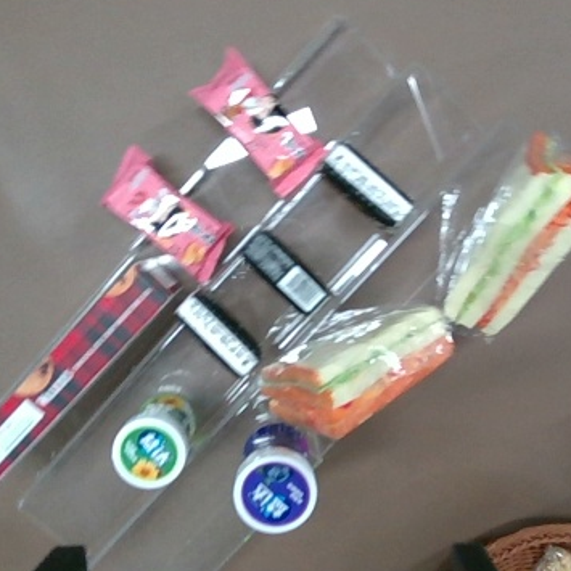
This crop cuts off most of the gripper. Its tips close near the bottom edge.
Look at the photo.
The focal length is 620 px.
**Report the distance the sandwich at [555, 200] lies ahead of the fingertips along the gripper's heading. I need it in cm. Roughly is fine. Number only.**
23

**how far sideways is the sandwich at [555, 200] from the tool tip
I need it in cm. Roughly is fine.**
right 15

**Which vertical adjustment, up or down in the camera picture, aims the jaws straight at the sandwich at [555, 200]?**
up

